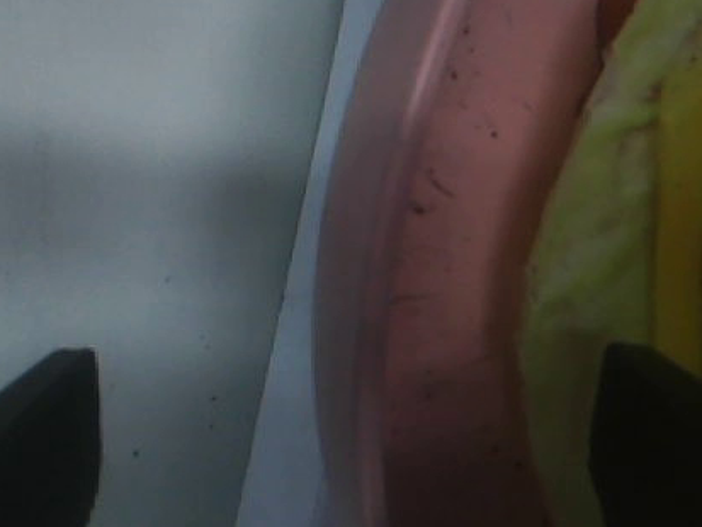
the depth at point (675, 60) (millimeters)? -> 138 millimeters or so.
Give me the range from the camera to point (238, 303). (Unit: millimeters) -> Maybe 194 millimeters.
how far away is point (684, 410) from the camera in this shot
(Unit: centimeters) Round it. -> Around 10 centimeters.
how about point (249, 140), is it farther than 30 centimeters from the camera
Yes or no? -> no
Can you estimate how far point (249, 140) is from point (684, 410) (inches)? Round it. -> ~4 inches
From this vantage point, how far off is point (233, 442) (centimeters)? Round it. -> Looks like 20 centimeters.
